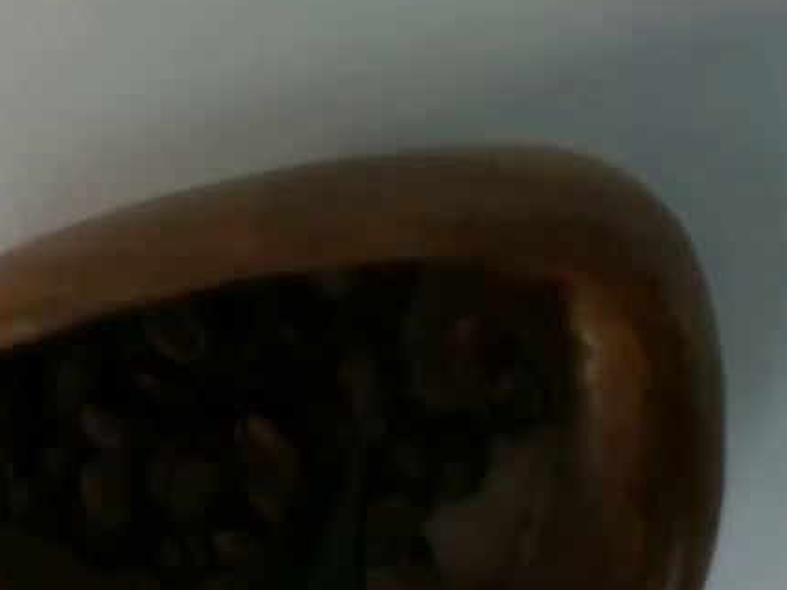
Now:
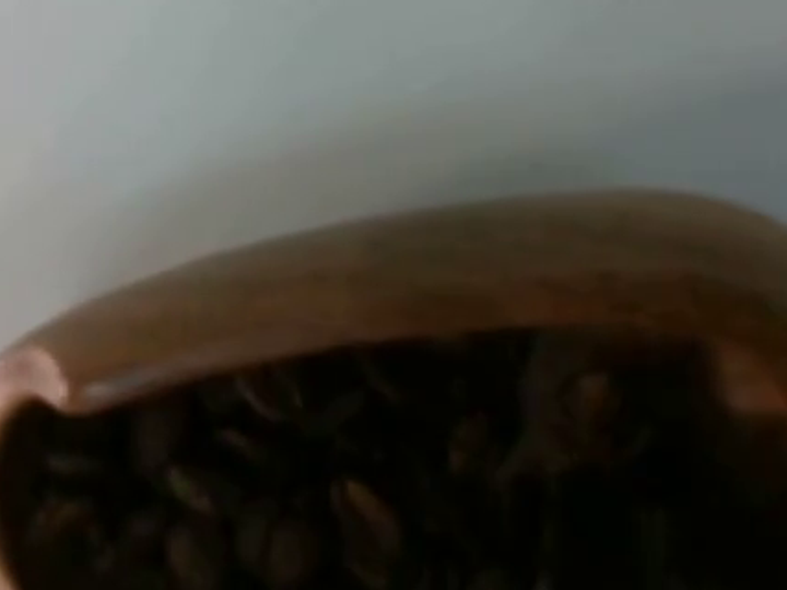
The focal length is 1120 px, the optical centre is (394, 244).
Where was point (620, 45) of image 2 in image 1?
[511, 39]
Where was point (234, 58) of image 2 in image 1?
[182, 47]
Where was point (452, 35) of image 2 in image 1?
[370, 30]
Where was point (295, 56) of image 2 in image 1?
[235, 46]
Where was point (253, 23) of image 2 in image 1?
[198, 17]
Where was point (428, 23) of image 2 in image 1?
[350, 19]
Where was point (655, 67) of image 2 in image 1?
[540, 58]
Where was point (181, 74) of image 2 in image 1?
[135, 62]
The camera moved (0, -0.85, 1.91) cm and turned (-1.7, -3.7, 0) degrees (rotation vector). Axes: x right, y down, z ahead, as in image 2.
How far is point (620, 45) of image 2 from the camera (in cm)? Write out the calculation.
Same point in image 1: (511, 39)
Lens distortion: small
Without the rotation = (511, 39) rotated by (1.7, 3.7, 0) degrees = (586, 2)
Parallax in y = 2 − 45 = -43 px
Pixels from centre = 2 − 244 = -242 px
Depth = (focal length × move down − pixels from centre × move ahead) ÷ parallax = (1120 × (-0.85) − (-242) × 1.91) ÷ (-43) = (-952 − (-462.22)) ÷ (-43) = -489.78 ÷ (-43) = 11.4 cm
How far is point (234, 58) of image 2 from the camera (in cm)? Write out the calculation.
Same point in image 1: (182, 47)
Lens distortion: small
Without the rotation = (182, 47) rotated by (1.7, 3.7, 0) degrees = (255, 15)
Parallax in y = 15 − 58 = -43 px
Pixels from centre = 15 − 244 = -229 px
Depth = (focal length × move down − pixels from centre × move ahead) ÷ parallax = (1120 × (-0.85) − (-229) × 1.91) ÷ (-43) = (-952 − (-437.39)) ÷ (-43) = -514.61 ÷ (-43) = 12.0 cm
